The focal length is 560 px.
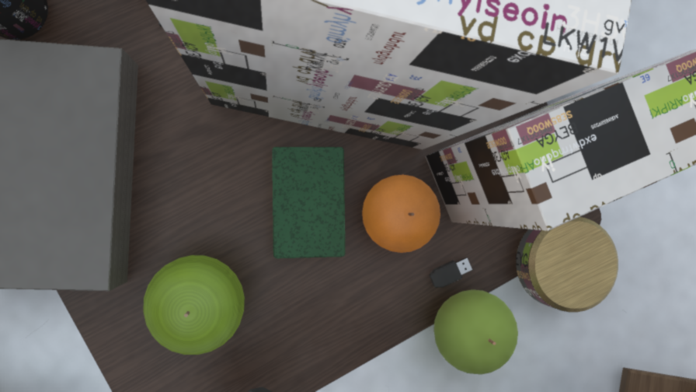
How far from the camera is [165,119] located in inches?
19.13

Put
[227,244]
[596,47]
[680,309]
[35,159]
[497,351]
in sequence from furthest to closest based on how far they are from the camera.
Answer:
[680,309], [227,244], [497,351], [35,159], [596,47]

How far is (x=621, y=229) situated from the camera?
0.539 meters

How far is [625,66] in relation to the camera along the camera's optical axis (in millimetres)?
543

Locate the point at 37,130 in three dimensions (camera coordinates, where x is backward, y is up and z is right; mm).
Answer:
(-422, 49, -233)

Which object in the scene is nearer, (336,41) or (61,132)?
(336,41)

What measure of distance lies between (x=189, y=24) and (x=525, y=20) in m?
0.152

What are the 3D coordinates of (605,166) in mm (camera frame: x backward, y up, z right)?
(-339, 18, 155)

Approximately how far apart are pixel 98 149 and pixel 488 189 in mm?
293

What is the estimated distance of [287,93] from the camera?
381mm

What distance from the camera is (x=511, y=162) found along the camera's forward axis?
0.345 metres

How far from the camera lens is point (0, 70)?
0.419m

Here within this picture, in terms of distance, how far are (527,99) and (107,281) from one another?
328 millimetres

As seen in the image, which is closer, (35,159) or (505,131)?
(505,131)

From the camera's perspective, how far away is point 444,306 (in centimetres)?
48.2

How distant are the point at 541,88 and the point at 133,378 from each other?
0.405 m

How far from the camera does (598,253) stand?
498mm
